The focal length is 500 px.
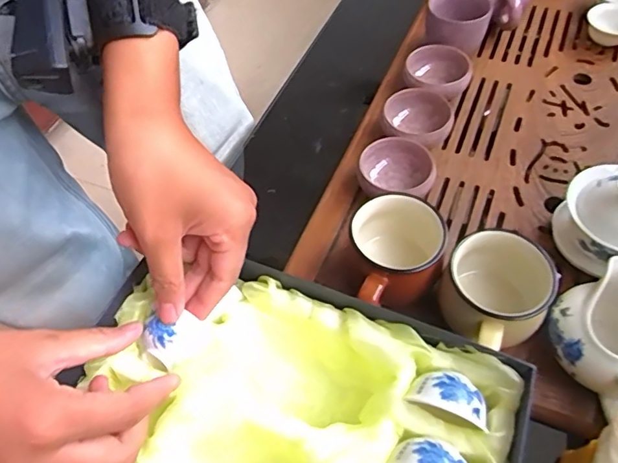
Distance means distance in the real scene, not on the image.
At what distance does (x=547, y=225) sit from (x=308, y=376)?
0.788 feet

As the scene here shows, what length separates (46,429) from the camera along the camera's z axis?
0.714 feet

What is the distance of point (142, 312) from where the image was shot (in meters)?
0.33

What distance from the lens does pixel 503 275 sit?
390mm

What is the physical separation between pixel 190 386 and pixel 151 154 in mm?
136

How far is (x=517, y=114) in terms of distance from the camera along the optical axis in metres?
0.51

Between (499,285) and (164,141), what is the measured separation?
0.905 ft

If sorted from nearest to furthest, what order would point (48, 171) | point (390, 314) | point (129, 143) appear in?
point (129, 143)
point (390, 314)
point (48, 171)

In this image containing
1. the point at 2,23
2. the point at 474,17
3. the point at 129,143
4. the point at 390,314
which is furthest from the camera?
the point at 474,17

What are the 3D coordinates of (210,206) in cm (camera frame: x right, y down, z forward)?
(-5.4, -1.4, 27.7)

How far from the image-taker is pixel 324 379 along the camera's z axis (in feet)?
1.17

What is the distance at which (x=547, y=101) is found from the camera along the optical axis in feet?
1.67

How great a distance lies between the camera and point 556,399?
345mm

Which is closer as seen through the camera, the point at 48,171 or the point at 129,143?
the point at 129,143

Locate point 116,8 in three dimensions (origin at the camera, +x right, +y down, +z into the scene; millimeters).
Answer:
(-99, -114, 257)

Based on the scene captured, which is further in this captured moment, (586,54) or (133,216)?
(586,54)

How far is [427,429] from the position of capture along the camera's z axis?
28.1cm

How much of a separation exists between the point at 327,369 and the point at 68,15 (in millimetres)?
270

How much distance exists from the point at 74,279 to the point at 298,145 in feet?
0.85

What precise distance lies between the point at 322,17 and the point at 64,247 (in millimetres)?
1976

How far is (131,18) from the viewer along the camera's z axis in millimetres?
262

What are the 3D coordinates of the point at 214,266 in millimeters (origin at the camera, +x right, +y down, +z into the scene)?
(-56, 21, 299)

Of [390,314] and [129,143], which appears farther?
[390,314]
